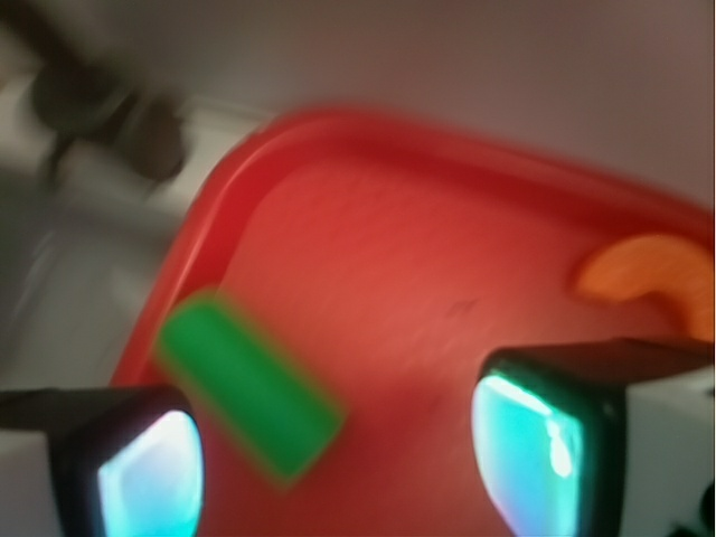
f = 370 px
[request] the depth at point (444,385)? Answer in meters.
[reply] 0.14 m.
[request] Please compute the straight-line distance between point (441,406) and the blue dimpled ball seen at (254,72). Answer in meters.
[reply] Not in the image.
[request] Point to the cylinder.
[reply] (248,384)
[request] Please report the distance between the lens and point (573,231). Answer in meters.
[reply] 0.15 m.
